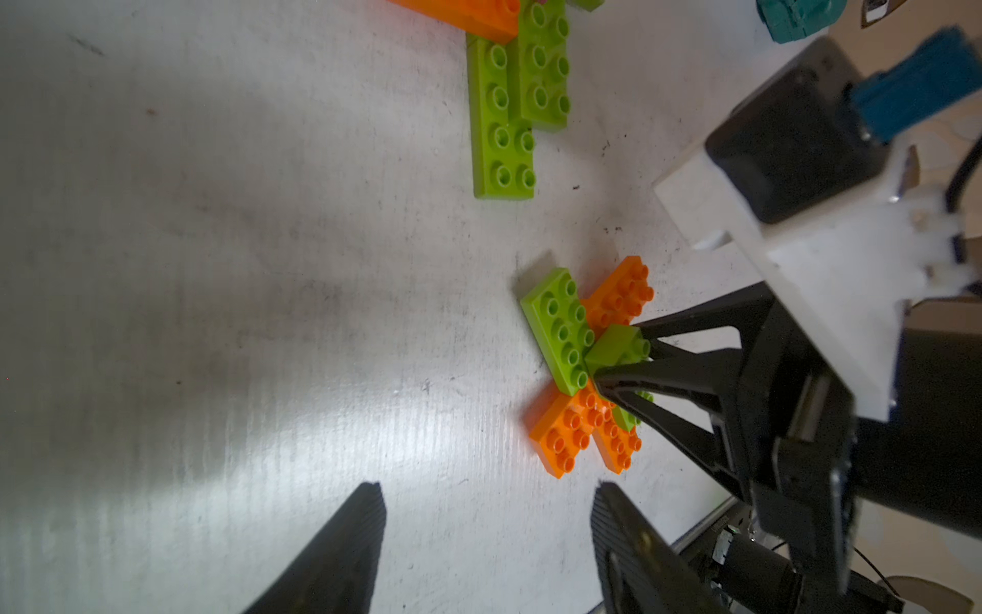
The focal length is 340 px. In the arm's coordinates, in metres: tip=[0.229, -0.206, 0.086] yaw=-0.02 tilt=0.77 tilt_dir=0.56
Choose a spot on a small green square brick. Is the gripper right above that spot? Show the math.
Small green square brick: at (617, 346)
Going straight down, the gripper lands at: (385, 418)
Offset right in the image: about 0.124 m
Offset up in the image: about 0.020 m
Image right, in the arm's axes = (cos(yaw), sin(yaw)) = (cos(-0.02), sin(-0.02)) = (1.000, -0.020)
Image up, in the arm's axes = (-sin(yaw), cos(yaw)) = (0.020, 1.000)
Move = offset right * image right + offset up * image up = 0.124 * (1.000, -0.020) + 0.020 * (0.020, 1.000) = (0.124, 0.018) m
Goal = tip + move = (0.229, -0.206) + (0.124, 0.018) = (0.353, -0.188) m
Distance to move = sqrt(0.124^2 + 0.018^2) = 0.125 m
Lined up (within 0.02 m)? 0.125 >= 0.02, so no
